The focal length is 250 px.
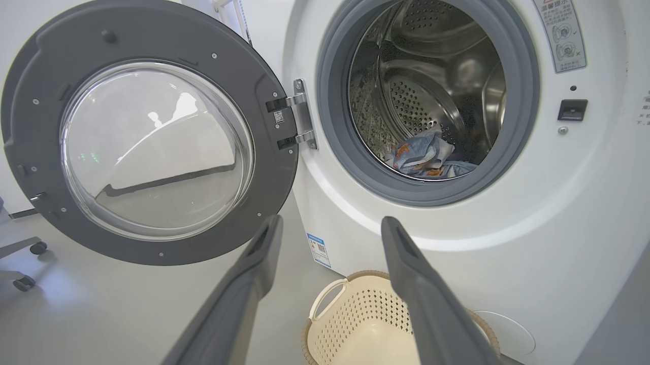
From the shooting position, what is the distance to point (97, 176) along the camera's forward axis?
36.6 centimetres

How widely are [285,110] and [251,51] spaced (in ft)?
0.365

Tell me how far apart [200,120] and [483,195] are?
43.3cm

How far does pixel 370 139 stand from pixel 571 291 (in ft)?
1.643

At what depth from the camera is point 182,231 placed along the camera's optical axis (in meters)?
0.459

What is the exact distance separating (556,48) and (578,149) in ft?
0.354

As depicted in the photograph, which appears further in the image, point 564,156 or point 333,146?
point 333,146

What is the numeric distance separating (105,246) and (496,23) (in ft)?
2.123

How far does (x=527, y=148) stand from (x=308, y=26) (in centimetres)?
35.4

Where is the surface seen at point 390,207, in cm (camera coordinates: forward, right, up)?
(47.1, 12.6, -4.8)

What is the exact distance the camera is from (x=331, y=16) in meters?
0.361

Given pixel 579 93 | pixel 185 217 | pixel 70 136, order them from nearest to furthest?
pixel 579 93 < pixel 70 136 < pixel 185 217

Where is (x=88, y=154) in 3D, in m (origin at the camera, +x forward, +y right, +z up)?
(0.356, -0.350, 0.041)

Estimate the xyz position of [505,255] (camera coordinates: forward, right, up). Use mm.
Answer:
(341, 253, -103)

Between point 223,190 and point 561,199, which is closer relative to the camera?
point 561,199

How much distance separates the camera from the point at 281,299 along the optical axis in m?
0.639

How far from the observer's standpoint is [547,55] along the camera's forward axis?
0.782ft

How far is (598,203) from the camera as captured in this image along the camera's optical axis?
24.6 cm

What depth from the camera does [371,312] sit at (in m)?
0.531

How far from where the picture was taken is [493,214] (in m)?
0.346

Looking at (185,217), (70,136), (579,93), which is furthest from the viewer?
(185,217)

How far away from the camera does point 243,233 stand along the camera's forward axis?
522 millimetres
